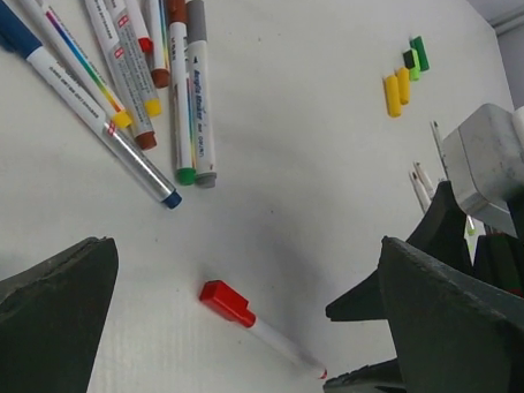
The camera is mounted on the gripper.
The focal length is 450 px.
What distance is the white pen barrel at pixel [263, 331] from the robot's fingertips? No need to be exact.
Answer: 5 inches
